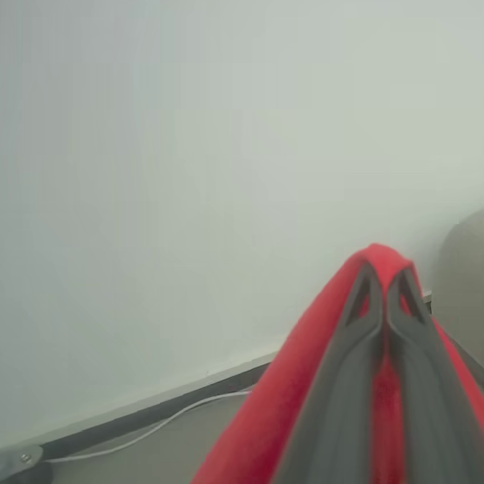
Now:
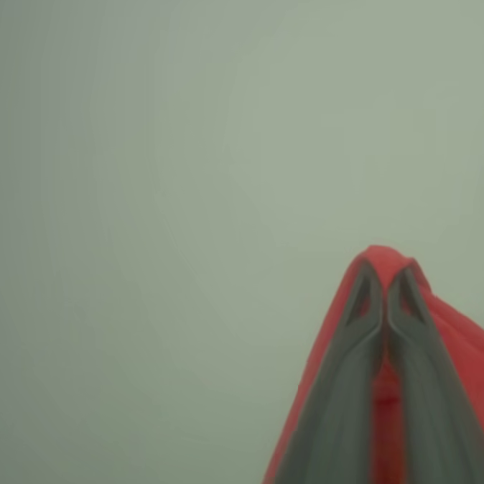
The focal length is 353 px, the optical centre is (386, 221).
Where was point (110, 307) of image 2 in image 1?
[95, 69]
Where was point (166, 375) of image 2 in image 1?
[163, 153]
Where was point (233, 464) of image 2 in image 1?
[235, 250]
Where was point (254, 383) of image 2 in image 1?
[254, 178]
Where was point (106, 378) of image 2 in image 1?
[101, 146]
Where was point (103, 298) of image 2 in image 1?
[86, 56]
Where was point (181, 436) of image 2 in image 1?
[183, 216]
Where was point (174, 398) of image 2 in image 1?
[173, 179]
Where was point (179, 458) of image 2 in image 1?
[183, 236]
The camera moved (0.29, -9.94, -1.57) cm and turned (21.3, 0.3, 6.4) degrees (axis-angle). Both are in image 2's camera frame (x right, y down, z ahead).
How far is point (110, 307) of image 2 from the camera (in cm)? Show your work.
Match in image 1: (95, 69)
Lens distortion: too large to triangulate
Depth ≈ 46.5 cm
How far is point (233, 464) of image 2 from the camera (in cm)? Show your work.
Match in image 1: (235, 250)
Lens distortion: too large to triangulate
Depth ≈ 56.5 cm
